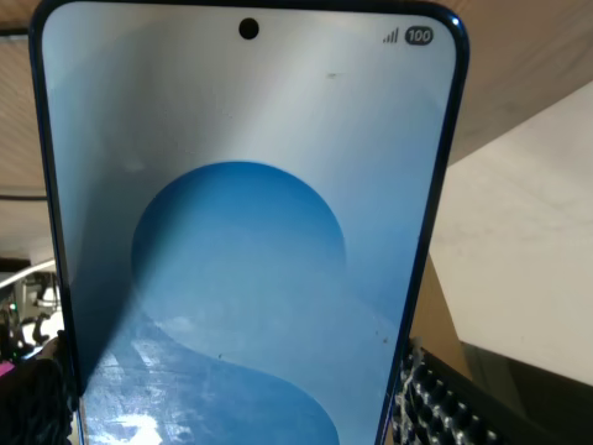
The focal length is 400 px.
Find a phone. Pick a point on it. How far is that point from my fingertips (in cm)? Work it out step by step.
Where the fingertips would meet: at (234, 365), depth ≈ 9.5 cm
Phone: at (247, 118), depth ≈ 7.1 cm
Ahead = object depth − fingertip depth = 7.1 − 9.5 = -2.4 cm
Right of the fingertips ≈ 0.3 cm
Down from the fingertips ≈ -5.2 cm
Total distance = √(ahead² + right² + down²) = √((-2.4)² + 0.3² + (-5.2)²) = 5.7 cm
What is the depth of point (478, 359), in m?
0.823
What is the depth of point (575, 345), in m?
0.531
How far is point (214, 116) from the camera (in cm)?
7.1
